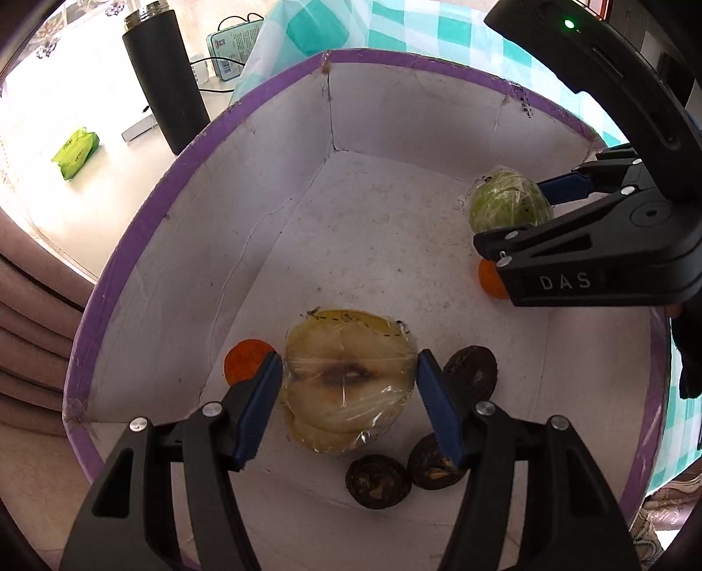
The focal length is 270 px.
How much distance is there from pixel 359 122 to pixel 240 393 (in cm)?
24.6

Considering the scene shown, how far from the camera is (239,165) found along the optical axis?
149 mm

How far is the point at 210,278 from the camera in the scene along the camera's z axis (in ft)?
0.52

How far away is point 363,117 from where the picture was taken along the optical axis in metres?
0.22

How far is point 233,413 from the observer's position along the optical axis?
7.2cm

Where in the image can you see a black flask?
(165, 79)

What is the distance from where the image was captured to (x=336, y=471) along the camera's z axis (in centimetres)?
14.8

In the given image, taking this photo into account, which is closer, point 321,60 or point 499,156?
point 321,60

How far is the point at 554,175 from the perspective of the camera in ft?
0.60

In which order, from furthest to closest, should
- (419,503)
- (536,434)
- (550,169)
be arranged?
(550,169) > (419,503) > (536,434)

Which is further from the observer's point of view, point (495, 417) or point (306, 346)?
point (306, 346)

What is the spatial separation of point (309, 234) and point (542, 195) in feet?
0.59

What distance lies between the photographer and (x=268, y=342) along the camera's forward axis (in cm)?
18.7

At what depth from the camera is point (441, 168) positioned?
9.48 inches

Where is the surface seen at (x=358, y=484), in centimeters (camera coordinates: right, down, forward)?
(0.5, 11.3, 12.8)

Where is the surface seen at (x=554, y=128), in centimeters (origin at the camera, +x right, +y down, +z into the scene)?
(17.1, -13.5, 14.8)

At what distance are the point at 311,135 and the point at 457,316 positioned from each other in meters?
0.19

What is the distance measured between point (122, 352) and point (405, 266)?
0.20 metres
